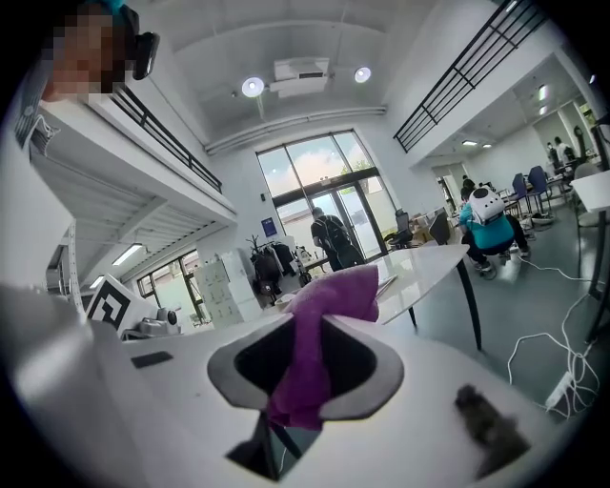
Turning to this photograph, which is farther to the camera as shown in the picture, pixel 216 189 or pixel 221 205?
pixel 216 189

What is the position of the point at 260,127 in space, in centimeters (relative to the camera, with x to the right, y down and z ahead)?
(-137.6, -333.3, 333.3)

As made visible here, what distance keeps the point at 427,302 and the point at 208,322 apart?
4.935 metres

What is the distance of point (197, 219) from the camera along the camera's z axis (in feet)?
9.507

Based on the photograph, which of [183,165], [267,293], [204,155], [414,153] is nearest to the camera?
[183,165]

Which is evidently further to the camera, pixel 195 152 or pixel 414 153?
pixel 414 153

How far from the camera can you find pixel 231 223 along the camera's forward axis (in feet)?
11.102

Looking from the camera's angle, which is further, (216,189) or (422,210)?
(422,210)

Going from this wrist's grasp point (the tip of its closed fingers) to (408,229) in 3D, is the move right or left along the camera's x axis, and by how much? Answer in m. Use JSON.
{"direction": "right", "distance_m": 2.412}

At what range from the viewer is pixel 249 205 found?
359.5cm

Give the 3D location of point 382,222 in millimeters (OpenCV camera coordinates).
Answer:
(2245, -657, 4093)

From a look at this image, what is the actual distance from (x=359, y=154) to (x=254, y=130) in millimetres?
3452

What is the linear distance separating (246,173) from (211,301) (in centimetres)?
349.8

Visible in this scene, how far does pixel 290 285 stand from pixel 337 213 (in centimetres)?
237.9

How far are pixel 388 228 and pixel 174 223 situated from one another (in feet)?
18.436

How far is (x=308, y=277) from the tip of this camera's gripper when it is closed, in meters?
3.097

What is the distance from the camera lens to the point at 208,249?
3405 millimetres

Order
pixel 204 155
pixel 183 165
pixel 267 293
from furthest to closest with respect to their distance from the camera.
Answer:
1. pixel 204 155
2. pixel 267 293
3. pixel 183 165

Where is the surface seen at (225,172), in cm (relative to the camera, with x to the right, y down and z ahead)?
(-244.0, -210.7, 361.3)

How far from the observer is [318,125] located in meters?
3.862

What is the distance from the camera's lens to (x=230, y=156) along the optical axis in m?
3.665

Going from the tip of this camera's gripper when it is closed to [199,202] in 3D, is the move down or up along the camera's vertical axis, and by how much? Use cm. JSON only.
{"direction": "up", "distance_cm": 73.6}

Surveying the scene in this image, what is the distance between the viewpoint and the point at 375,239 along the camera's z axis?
4054mm

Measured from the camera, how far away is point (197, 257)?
11.970 ft

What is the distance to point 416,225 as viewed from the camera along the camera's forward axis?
344.7 cm

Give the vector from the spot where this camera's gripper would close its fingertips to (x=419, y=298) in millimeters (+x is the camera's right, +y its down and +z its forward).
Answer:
(371, 127, 282)

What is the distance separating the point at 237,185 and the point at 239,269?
2325 millimetres
